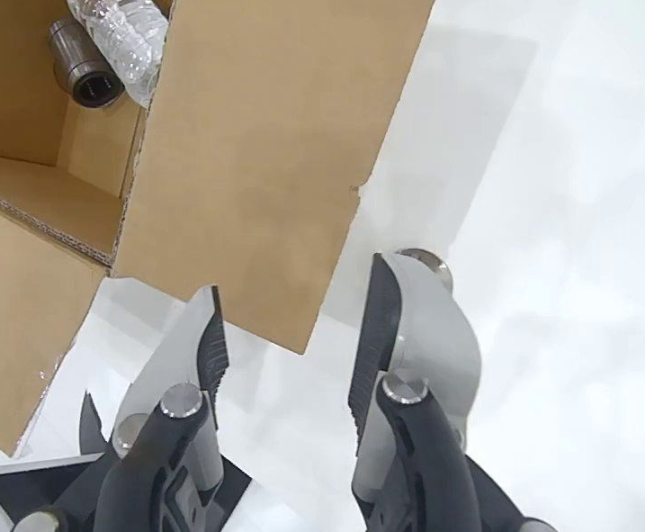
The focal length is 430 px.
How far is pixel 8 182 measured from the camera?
34.8 centimetres

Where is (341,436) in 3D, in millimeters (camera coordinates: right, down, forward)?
(17, 144, 367)

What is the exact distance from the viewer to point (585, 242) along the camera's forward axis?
0.29m

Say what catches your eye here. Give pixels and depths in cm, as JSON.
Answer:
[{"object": "box", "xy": [300, 58], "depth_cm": 19.8}, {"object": "bottle", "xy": [119, 24], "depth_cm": 37.2}]

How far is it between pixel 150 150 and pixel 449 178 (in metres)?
0.20

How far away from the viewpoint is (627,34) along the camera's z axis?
26.8 cm

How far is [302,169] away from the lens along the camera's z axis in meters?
0.20

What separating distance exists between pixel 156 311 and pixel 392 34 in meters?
0.36

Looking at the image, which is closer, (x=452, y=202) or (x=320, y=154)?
(x=320, y=154)

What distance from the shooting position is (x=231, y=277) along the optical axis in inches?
8.74

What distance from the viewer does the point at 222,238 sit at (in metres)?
0.22

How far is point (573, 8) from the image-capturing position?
10.94 inches

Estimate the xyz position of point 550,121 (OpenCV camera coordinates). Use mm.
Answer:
(149, -92, 289)

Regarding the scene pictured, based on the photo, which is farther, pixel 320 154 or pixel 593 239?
pixel 593 239

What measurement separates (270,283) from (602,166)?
22.2 centimetres

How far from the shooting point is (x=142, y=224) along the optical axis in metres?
0.23

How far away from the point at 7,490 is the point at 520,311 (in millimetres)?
579

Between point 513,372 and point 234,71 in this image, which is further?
point 513,372
